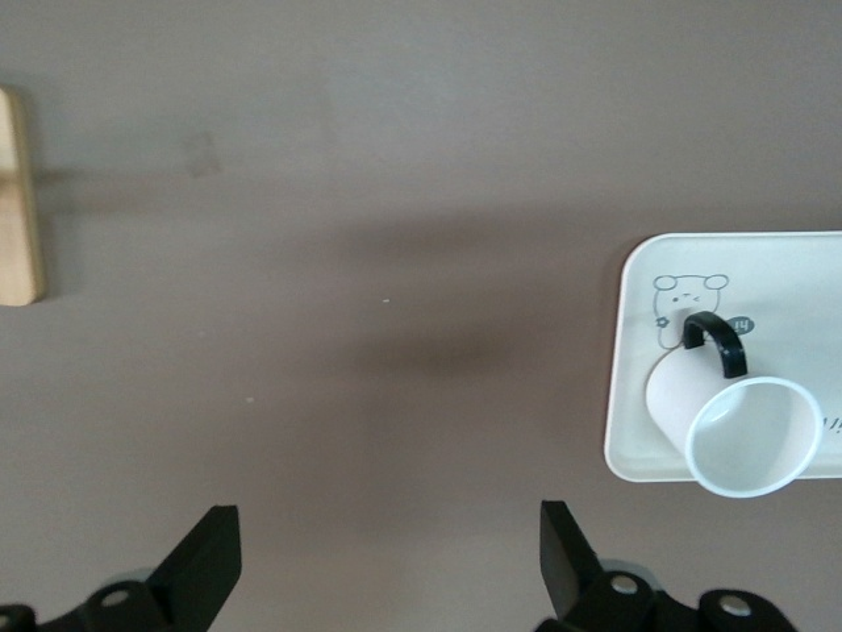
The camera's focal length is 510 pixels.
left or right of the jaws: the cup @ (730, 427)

Confirmed: right.

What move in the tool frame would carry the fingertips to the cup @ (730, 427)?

It's 0.271 m to the right, 0.051 m down and 0.264 m forward in the gripper's frame.

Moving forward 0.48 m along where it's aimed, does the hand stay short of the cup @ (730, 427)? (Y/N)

N

